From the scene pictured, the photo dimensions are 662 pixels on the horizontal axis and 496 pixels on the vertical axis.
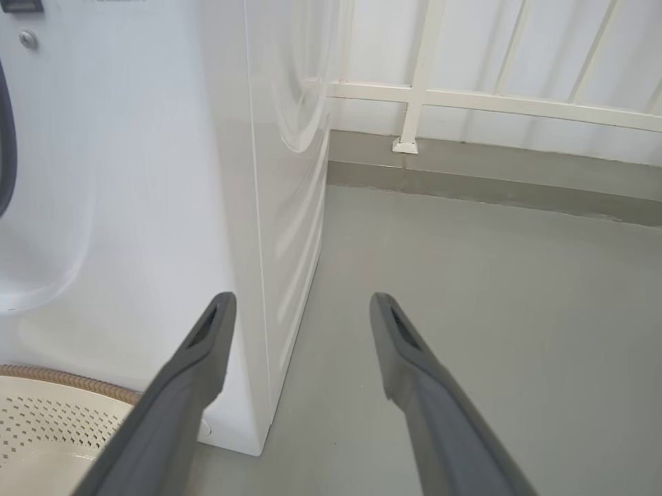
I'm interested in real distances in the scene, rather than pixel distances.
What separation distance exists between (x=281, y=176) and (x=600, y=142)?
126.3 cm

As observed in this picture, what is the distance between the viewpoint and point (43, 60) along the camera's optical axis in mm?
164

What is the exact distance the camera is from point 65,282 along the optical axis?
244mm

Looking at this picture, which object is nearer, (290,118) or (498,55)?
(290,118)

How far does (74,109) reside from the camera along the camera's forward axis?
0.176m

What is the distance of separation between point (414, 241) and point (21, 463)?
0.838m

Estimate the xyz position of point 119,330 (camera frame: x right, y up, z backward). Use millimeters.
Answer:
(-182, -70, -267)

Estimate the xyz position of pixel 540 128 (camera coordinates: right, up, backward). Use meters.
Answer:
(0.656, 0.375, -1.156)

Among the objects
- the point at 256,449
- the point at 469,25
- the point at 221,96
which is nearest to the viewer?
the point at 221,96

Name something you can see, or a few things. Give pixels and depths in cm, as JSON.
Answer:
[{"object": "white railing", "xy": [506, 103], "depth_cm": 101.7}]

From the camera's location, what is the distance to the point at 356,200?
1.003 meters

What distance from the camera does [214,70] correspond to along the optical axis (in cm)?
15.2

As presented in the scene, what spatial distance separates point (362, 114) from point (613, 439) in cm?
102.6

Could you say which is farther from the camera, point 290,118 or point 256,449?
point 256,449

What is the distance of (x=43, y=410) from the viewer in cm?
35.5

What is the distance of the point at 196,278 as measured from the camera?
0.217 m

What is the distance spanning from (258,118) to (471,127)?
1.121 meters

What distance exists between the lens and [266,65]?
22.1 centimetres
